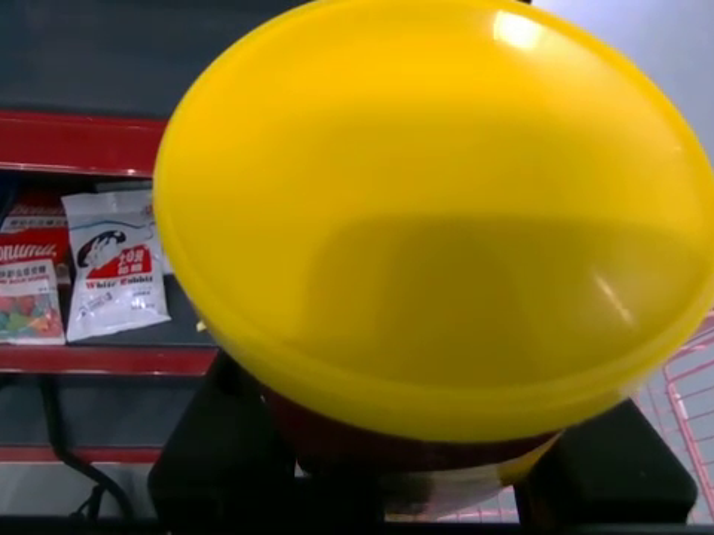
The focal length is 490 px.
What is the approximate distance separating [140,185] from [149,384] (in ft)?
1.56

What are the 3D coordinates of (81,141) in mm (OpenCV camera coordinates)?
(-190, -86, 334)

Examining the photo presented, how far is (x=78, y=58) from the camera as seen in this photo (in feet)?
1.18

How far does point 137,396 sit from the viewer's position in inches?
39.93

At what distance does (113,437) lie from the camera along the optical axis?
0.97 meters

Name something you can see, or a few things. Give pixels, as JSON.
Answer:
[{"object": "held can", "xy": [436, 223]}]

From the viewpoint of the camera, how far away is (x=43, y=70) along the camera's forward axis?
34.9 centimetres

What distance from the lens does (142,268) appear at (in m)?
0.69

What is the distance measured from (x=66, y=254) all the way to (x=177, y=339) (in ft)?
0.66

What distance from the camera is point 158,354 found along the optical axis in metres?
0.67

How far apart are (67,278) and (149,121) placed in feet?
1.51

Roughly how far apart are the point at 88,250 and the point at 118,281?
2.55 inches

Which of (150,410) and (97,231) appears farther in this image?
(150,410)

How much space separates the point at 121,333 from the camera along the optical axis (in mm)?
671

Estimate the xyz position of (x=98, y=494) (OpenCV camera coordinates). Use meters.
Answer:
(-0.507, 0.445, 0.952)

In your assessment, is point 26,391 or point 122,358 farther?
point 26,391

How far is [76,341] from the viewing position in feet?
2.17

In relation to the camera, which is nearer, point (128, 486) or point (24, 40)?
point (24, 40)
